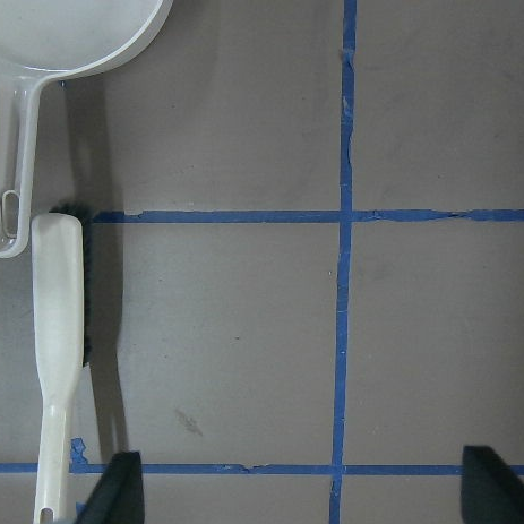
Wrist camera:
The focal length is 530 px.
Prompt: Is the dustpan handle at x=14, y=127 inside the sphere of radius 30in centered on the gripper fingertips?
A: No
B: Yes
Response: B

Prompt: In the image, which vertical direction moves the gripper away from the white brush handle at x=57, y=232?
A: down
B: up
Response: A

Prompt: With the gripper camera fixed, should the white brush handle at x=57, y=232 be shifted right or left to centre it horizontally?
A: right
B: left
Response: A

